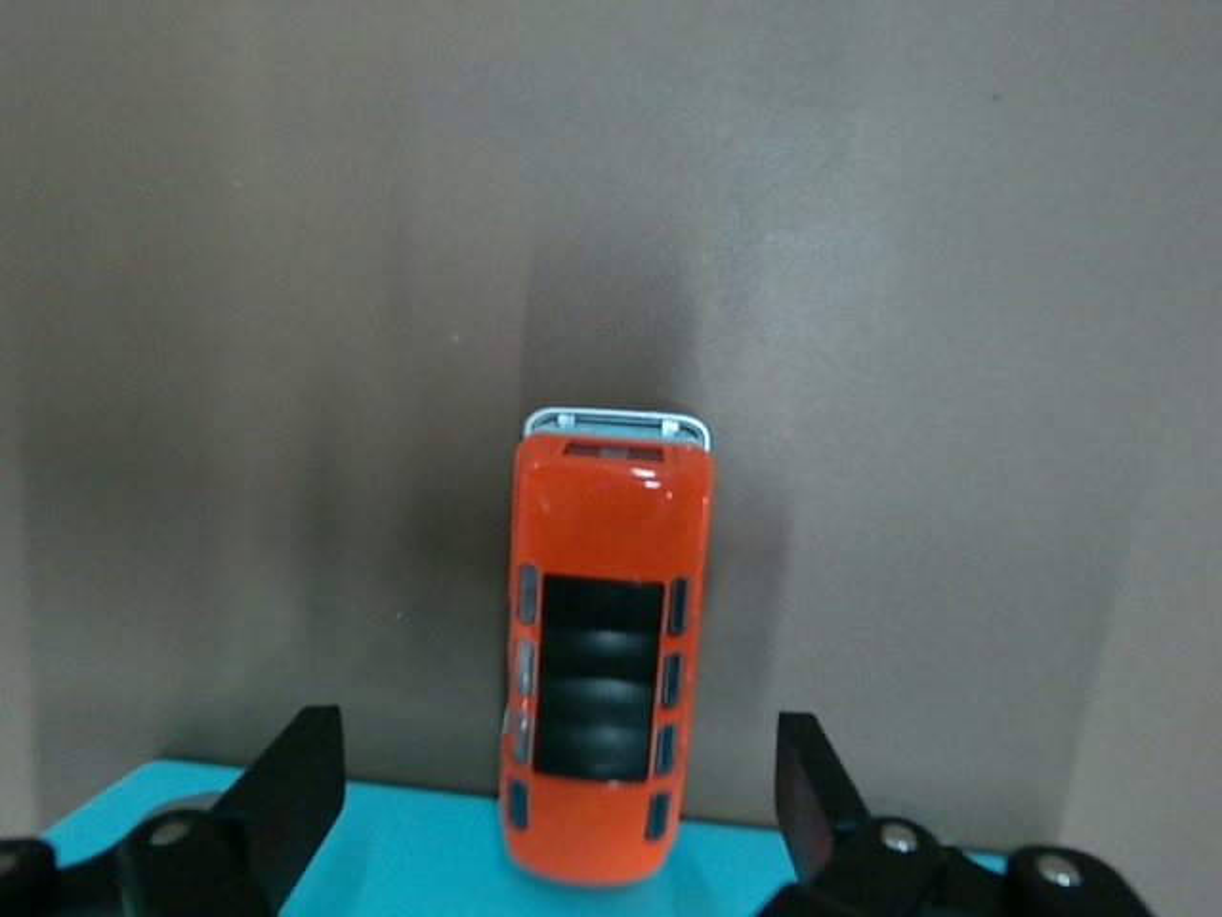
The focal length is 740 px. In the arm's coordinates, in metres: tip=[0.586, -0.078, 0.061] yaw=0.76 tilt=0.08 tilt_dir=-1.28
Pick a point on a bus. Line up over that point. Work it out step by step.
Bus: at (602, 652)
Spot straight below the gripper: (571, 705)
Gap right in the image ≈ 0.007 m
Gap up in the image ≈ 0.014 m
Image right, in the arm's axes = (cos(yaw), sin(yaw)) = (cos(0.76), sin(0.76)) = (0.725, 0.689)
Image up, in the arm's axes = (-sin(yaw), cos(yaw)) = (-0.689, 0.725)
Move = gap right × image right + gap up × image up = 0.007 × (0.725, 0.689) + 0.014 × (-0.689, 0.725) = (-0.005, 0.015) m
Goal = tip + move = (0.586, -0.078) + (-0.005, 0.015) = (0.581, -0.063) m
Length of the move = √((-0.005)² + 0.015²) = 0.016 m
Already lined up (within 0.02 m)? 0.016 < 0.02, so yes
